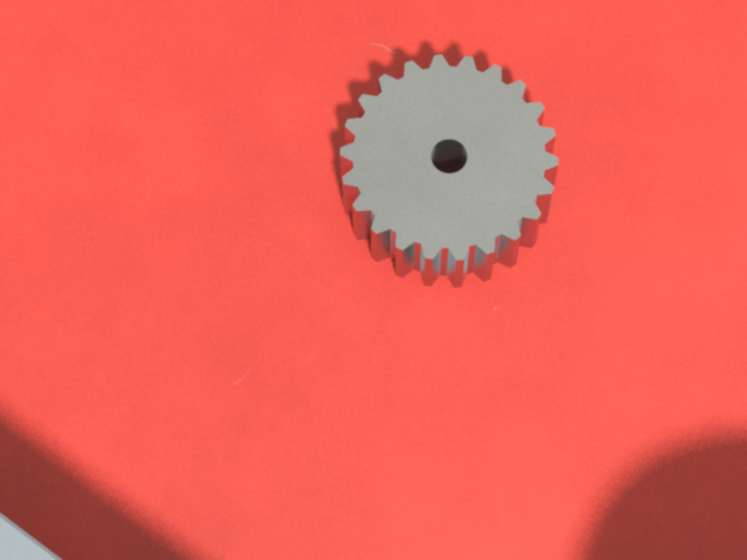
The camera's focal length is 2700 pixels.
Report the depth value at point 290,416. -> ~25.6 inches
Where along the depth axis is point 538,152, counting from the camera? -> ~25.4 inches
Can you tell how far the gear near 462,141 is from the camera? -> ~25.4 inches
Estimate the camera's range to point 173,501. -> ~25.3 inches
